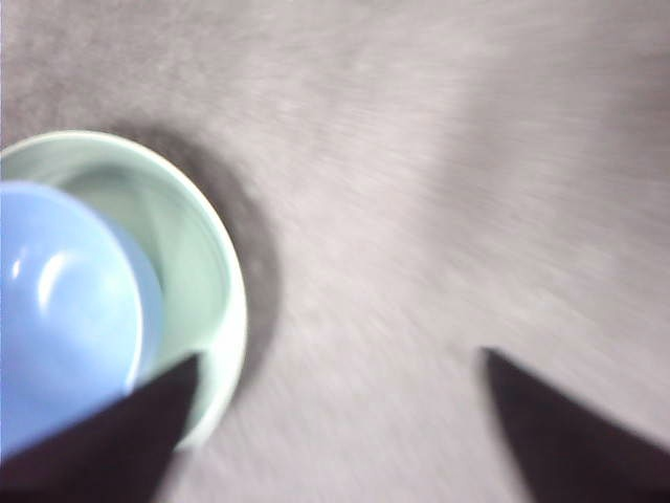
Q1. Is the gripper going to be short of the blue bowl at pixel (x=82, y=309) even after moving 6 centimeters in the direction it points? Write 1 for yes and 0 for no.
A1. 1

Q2. Give the lateral move that would center the gripper on the blue bowl at pixel (x=82, y=309). Reply in plain English.
A2. Looks like 15.3 centimeters to the left.

